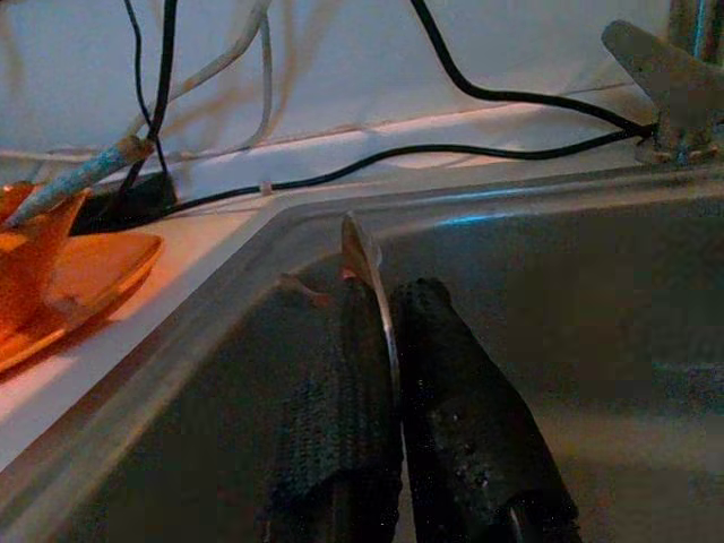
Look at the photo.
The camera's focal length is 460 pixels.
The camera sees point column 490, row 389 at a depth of 6.4 cm.
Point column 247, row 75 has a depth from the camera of 36.6 cm.
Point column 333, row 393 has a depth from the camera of 6.4 cm.
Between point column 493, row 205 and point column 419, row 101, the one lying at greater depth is point column 419, row 101.
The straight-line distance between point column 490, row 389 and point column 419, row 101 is 31.5 cm.
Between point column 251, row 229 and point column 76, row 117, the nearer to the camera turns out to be point column 251, row 229.
